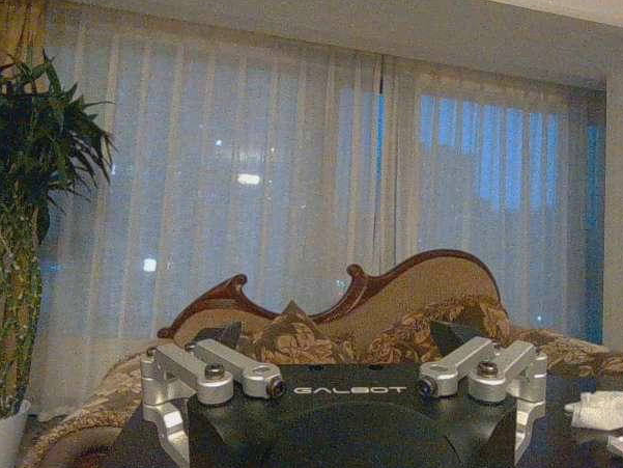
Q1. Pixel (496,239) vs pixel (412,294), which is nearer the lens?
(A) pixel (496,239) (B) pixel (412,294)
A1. (B)

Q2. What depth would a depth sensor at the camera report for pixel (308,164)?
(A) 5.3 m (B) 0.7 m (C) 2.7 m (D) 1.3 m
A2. (C)

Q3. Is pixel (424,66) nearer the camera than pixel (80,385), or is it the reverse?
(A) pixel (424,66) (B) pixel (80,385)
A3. (B)

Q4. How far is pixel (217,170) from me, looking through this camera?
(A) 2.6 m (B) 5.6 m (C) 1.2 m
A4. (A)

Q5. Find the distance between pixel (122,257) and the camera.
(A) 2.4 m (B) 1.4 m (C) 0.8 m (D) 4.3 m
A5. (A)

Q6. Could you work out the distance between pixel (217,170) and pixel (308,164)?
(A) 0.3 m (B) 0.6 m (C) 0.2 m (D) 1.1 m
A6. (B)

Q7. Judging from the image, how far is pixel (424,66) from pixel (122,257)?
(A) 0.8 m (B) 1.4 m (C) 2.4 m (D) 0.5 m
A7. (C)

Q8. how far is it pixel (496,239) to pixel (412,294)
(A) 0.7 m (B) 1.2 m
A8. (B)

